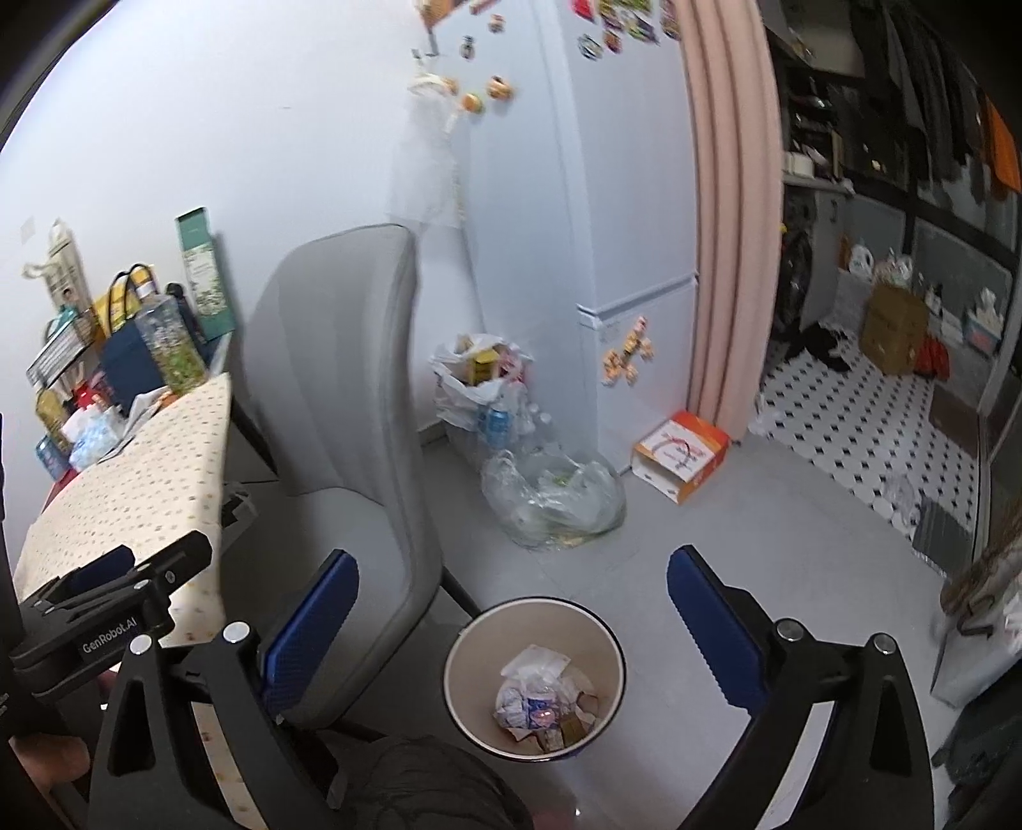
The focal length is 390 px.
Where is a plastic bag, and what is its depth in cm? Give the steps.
Location: (548, 500)
Opposite edges: (486, 499), (624, 494)
Span in the image = √((624 - 486)² + (499 - 494)²) = 138 px
Actual span ≈ 35.4 cm
Distance = focal length × actual span / span in the image = 390 × 35.4 / 138 = 100.0 cm
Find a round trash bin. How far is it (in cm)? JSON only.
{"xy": [491, 641], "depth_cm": 55.9}
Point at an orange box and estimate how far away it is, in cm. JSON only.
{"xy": [686, 447], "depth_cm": 112.7}
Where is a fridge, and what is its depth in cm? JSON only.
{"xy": [576, 174], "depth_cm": 63.5}
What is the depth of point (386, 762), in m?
0.282
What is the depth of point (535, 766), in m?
0.624
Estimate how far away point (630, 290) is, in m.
0.851
